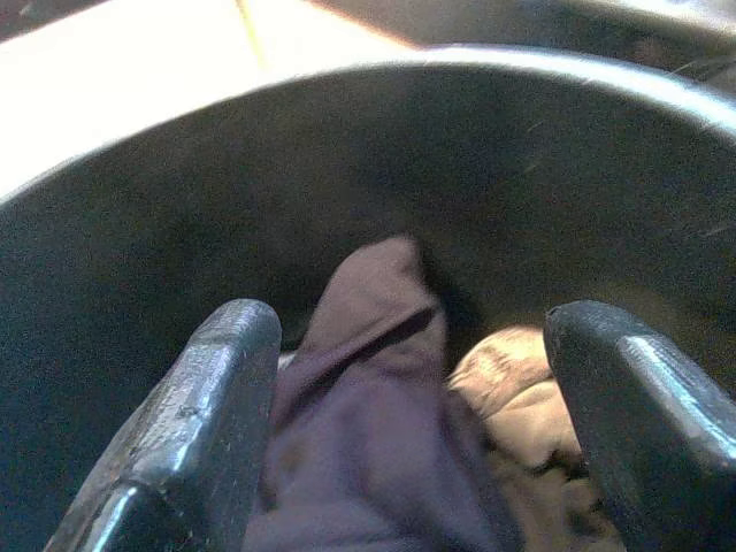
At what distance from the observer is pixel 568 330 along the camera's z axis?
0.305 ft

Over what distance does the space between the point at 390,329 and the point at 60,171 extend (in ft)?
0.528

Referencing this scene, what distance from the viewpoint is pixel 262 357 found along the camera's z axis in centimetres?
8.5

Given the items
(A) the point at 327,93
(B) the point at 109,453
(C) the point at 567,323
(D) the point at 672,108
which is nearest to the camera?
(B) the point at 109,453

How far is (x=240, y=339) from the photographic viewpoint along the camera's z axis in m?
0.078

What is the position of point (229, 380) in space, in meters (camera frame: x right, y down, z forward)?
(-0.021, 0.015, 0.068)

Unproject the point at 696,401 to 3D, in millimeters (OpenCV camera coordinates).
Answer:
(43, 16, 61)

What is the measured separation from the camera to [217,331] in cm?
7.9

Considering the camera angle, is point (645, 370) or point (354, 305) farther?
point (354, 305)

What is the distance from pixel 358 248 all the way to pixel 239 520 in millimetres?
207

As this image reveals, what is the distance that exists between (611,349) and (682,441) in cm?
1.8

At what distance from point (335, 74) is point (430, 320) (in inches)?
4.89

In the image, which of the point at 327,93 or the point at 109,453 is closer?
the point at 109,453

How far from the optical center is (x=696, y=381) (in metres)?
0.065

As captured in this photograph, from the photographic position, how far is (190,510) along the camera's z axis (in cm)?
5.7

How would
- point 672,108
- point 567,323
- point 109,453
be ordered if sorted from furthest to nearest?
point 672,108 > point 567,323 > point 109,453

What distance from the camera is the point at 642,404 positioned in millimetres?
67

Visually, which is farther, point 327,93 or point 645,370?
point 327,93

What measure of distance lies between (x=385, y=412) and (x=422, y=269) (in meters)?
0.088

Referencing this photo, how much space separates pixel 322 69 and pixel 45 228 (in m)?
0.137

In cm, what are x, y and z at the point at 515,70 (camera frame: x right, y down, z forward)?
(5.0, -7.2, 16.2)

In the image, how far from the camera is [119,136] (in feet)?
0.642

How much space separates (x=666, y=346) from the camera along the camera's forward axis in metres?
0.073
